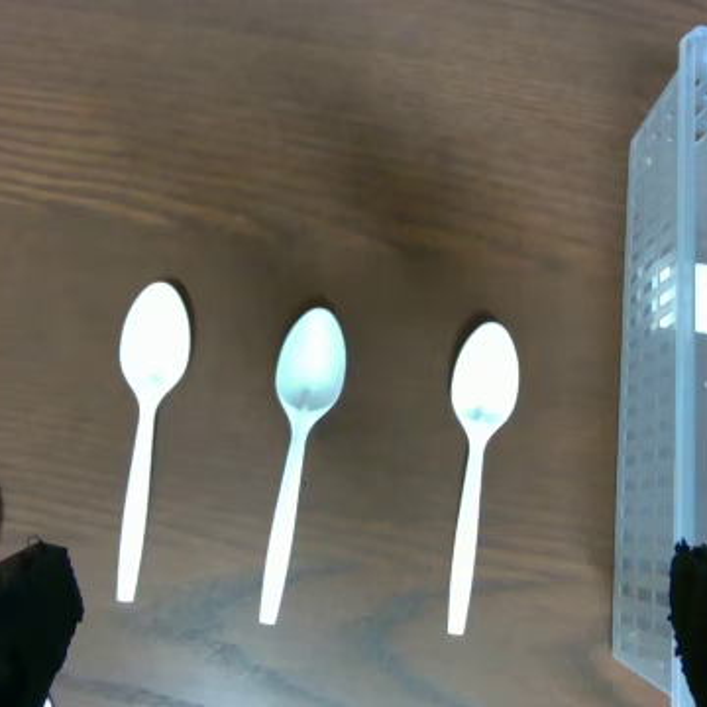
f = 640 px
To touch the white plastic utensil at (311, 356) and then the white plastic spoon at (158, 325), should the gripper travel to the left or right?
left
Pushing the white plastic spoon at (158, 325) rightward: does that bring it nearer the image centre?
yes
